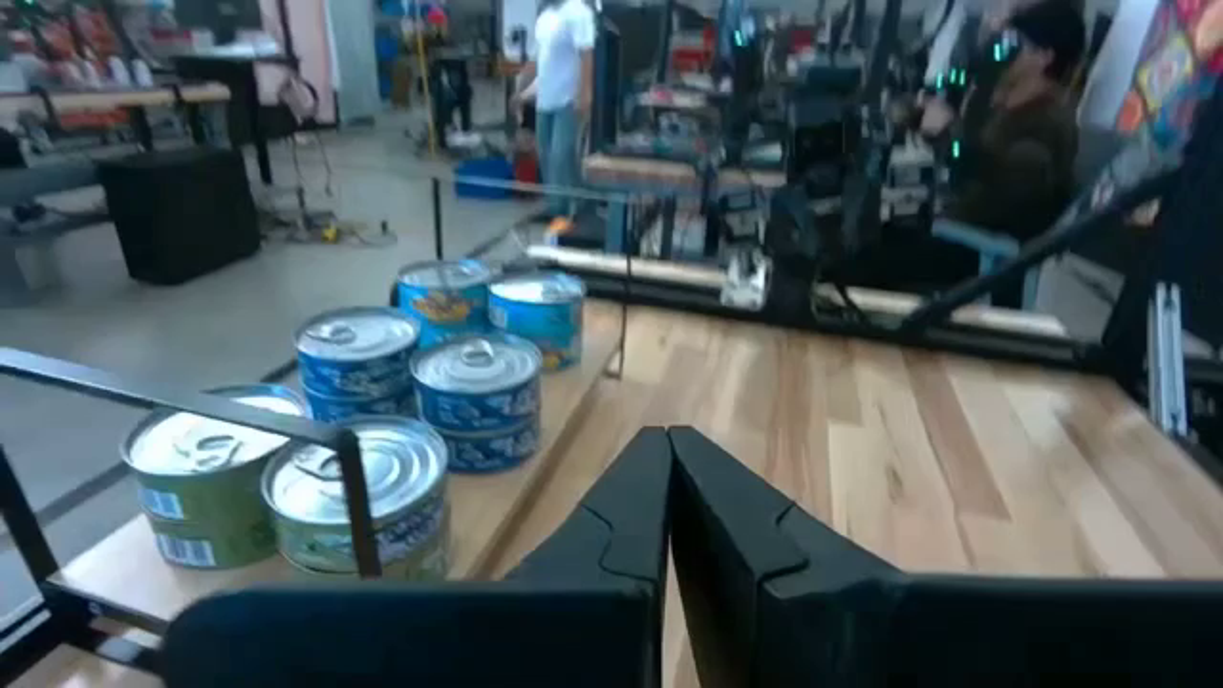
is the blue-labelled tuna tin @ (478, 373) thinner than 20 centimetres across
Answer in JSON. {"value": true}
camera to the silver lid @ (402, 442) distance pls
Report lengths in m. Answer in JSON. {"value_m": 0.324}
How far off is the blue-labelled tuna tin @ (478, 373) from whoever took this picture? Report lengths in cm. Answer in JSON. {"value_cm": 40.0}
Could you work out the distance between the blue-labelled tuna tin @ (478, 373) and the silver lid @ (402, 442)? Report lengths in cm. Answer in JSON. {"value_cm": 8.6}
